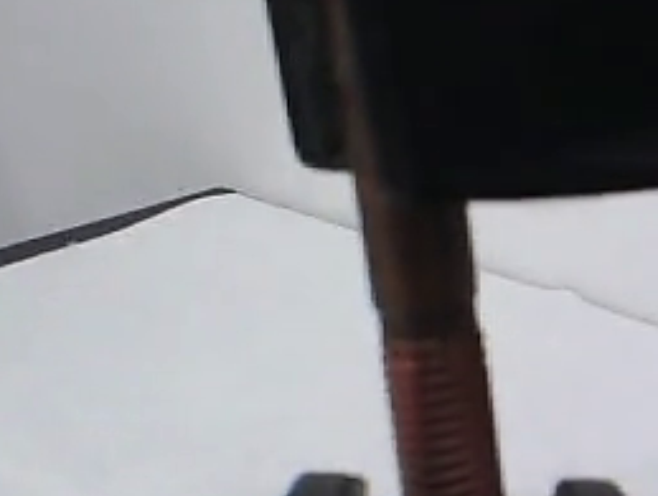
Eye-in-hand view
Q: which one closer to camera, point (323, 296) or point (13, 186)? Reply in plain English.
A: Point (323, 296) is closer.
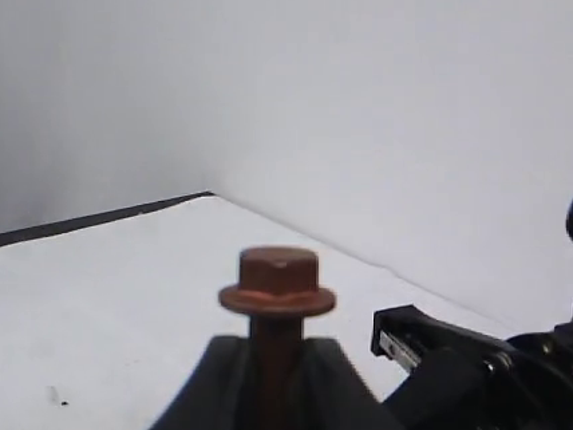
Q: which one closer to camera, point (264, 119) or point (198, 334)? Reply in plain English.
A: Point (198, 334) is closer.
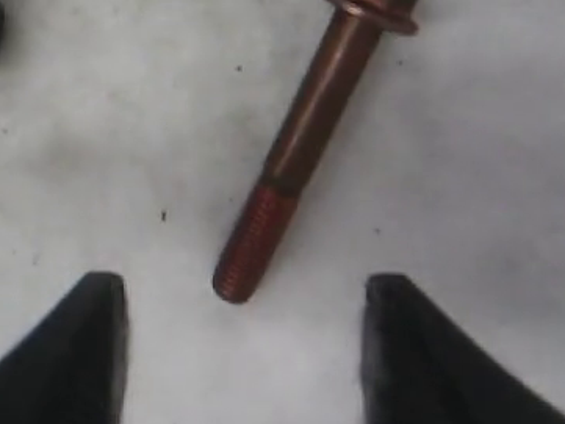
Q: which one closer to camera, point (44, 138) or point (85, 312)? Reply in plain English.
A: Point (85, 312) is closer.
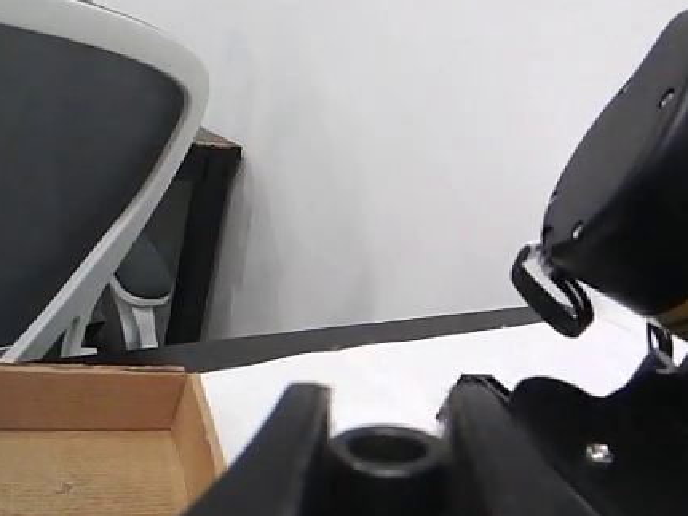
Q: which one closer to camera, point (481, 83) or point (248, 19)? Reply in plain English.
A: Point (481, 83) is closer.
